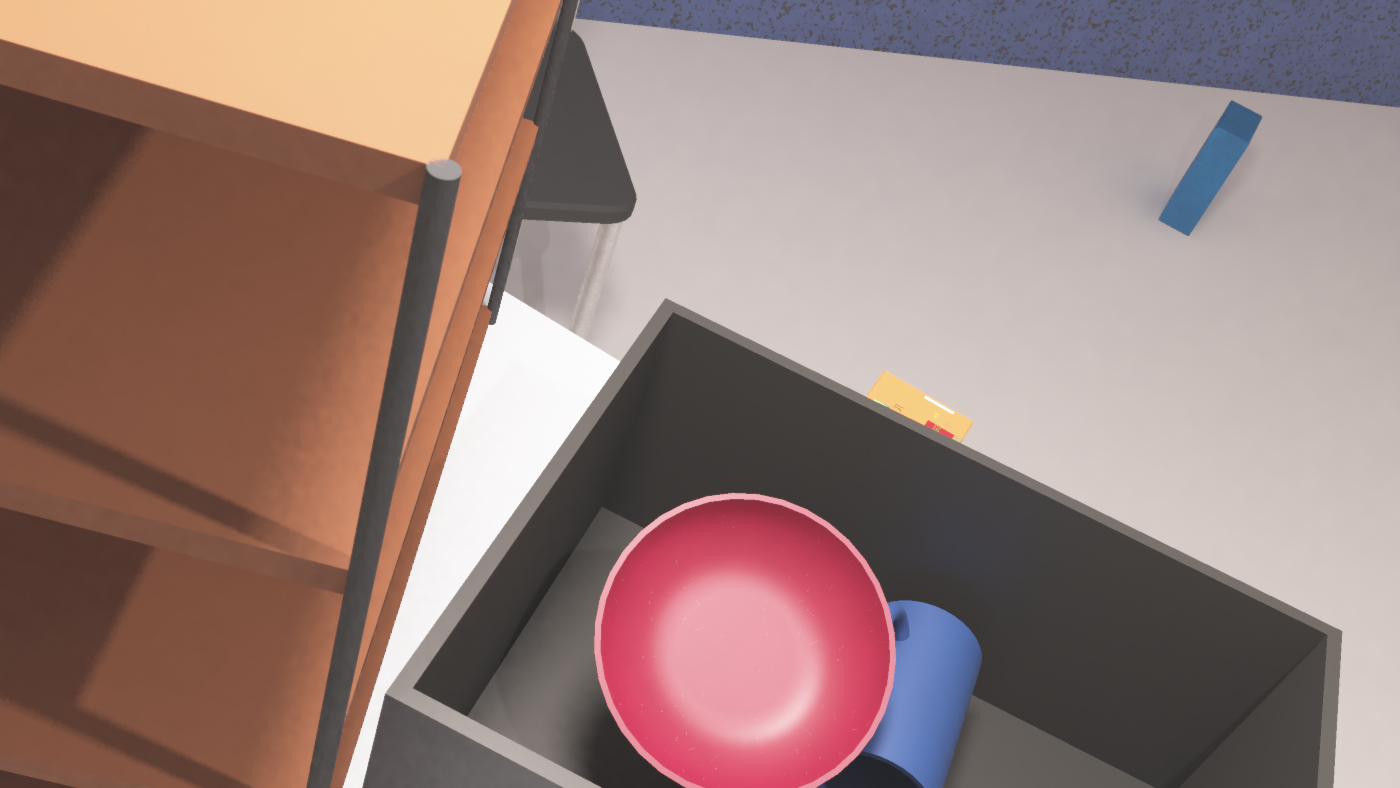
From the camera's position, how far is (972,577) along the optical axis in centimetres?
84.3

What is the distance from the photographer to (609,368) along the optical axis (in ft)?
3.327

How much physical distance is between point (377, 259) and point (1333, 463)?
2.516 m

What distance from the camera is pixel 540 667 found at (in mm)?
825

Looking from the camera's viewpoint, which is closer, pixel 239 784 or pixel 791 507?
pixel 239 784

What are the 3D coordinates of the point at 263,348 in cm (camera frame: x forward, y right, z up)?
(49.9, -14.7, 1.5)

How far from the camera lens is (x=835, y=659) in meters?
0.773

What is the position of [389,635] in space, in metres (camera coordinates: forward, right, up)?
(0.801, -0.168, -0.130)

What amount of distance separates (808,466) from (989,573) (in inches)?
4.66

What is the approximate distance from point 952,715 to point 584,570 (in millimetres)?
231

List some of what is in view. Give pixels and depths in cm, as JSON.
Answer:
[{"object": "mug", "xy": [919, 702], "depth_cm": 79.0}]

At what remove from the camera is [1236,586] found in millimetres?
782

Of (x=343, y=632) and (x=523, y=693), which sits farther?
(x=523, y=693)

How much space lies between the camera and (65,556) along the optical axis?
601 millimetres

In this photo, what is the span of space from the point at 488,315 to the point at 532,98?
3.451 feet

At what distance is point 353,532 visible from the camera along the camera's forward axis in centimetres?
45.6

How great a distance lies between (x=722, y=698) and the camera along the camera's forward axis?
2.496ft

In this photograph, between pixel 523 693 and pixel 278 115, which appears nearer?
pixel 278 115
